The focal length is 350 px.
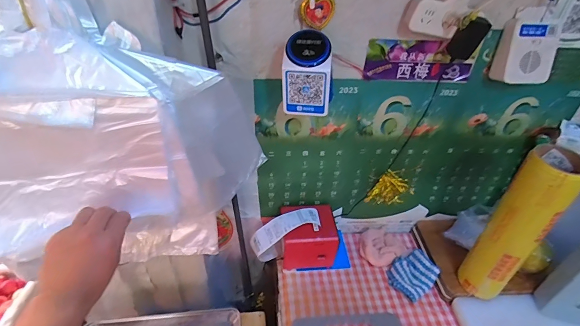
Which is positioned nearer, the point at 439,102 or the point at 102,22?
the point at 102,22

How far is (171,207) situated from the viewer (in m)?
0.50

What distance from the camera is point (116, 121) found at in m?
0.43

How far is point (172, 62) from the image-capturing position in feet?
1.55

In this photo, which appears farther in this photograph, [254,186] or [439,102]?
[254,186]

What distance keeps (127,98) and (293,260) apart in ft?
1.71

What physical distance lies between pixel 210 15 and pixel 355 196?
1.737ft

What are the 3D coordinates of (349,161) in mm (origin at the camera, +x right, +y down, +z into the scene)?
(140, -3, 810)

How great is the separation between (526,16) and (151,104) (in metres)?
0.67

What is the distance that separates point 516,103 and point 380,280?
505 mm

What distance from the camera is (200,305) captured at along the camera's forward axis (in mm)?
898

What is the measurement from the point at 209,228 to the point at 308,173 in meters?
0.27

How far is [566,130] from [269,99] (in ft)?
2.28

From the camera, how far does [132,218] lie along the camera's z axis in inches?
19.06

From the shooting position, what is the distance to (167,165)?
0.48 metres

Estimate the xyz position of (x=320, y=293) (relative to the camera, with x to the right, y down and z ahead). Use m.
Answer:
(0.070, 0.297, 0.787)

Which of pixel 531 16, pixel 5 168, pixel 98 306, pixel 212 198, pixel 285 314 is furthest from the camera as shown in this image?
pixel 98 306

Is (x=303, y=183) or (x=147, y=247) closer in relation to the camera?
(x=147, y=247)

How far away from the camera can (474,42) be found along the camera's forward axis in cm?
61.2

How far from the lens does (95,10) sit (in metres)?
0.45

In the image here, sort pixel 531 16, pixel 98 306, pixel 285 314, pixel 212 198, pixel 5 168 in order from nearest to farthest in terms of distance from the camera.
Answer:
pixel 5 168 → pixel 212 198 → pixel 531 16 → pixel 285 314 → pixel 98 306

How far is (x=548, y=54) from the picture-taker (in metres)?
0.66

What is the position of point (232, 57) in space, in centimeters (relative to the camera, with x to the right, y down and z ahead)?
(-10.4, -19.3, 63.1)
